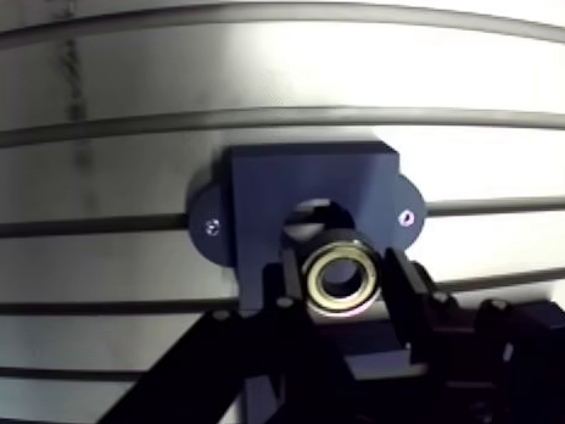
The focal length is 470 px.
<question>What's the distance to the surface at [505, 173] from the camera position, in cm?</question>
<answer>24.0 cm.</answer>
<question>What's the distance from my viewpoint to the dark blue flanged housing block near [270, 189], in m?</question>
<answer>0.204 m.</answer>
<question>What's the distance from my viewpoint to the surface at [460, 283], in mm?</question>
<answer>266 mm.</answer>
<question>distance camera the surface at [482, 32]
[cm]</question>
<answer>21.2 cm.</answer>
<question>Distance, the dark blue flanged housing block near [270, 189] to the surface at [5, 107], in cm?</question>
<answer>13.8 cm.</answer>
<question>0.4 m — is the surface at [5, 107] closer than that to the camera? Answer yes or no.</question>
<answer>Yes.</answer>
